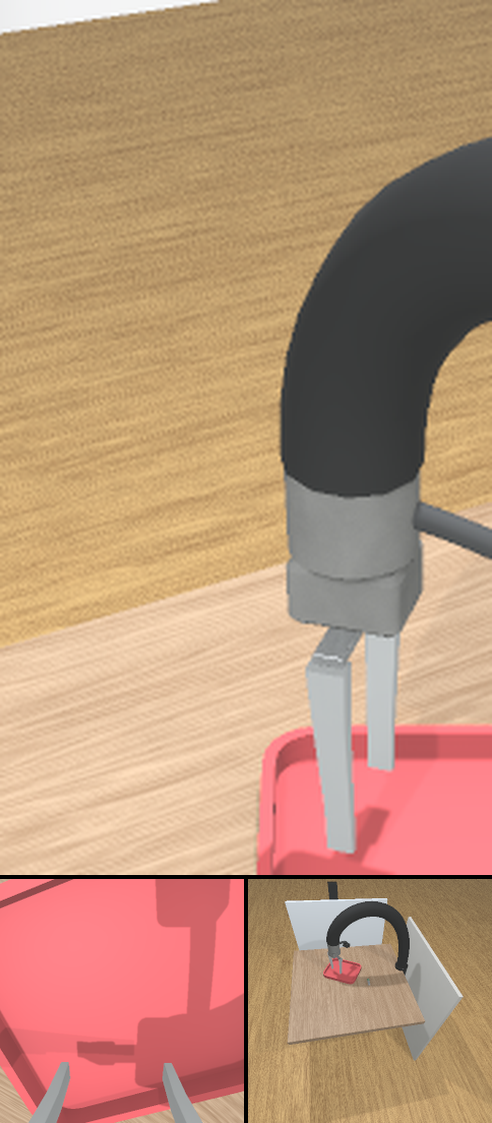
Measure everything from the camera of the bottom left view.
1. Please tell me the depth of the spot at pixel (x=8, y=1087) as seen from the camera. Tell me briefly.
Maybe 195 millimeters.
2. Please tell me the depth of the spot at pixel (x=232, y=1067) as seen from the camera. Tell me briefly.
Maybe 186 millimeters.
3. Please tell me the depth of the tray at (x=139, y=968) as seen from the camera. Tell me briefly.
Maybe 156 millimeters.
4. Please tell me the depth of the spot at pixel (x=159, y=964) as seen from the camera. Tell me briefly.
Maybe 156 millimeters.
